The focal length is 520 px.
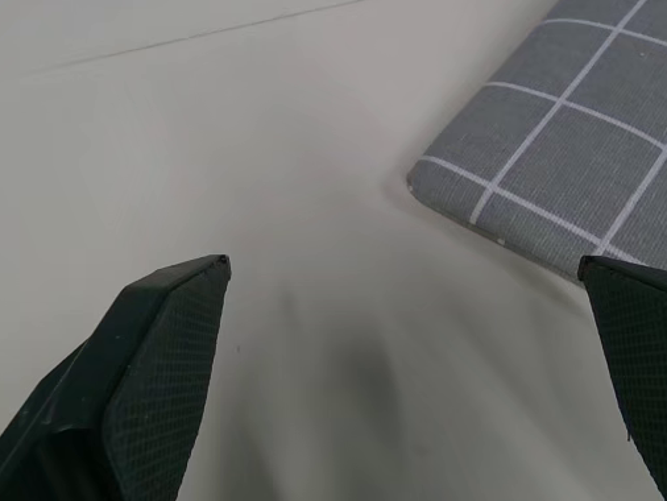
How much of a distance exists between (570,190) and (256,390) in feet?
0.342

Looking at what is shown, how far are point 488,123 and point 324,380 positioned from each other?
0.097 m

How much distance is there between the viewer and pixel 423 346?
13.8cm

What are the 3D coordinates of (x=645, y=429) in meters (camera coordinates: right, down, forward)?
(0.049, 0.028, 0.080)

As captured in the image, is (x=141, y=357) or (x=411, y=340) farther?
(x=411, y=340)

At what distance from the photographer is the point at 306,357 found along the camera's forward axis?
0.139 meters

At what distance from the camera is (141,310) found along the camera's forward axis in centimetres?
7.3

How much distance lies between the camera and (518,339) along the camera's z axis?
136 mm

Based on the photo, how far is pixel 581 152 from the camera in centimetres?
15.4

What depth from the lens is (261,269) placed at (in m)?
0.156

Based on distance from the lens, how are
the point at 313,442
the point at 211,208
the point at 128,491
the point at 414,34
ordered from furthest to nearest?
1. the point at 414,34
2. the point at 211,208
3. the point at 313,442
4. the point at 128,491

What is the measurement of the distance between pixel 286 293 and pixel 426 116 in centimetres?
8.6

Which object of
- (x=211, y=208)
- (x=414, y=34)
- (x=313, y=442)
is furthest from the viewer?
(x=414, y=34)

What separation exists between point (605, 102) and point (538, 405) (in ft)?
0.332

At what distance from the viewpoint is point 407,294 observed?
147 millimetres

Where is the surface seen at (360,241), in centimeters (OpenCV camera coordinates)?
(0.8, -0.3, 15.8)

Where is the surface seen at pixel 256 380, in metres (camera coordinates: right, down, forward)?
(-0.020, 0.034, 0.137)

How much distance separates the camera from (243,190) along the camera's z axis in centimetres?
17.4

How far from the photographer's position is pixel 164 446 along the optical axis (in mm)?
74

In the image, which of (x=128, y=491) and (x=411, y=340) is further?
(x=411, y=340)

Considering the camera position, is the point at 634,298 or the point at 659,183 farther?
the point at 659,183

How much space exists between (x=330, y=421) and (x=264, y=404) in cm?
1.7

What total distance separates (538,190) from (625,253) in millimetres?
29
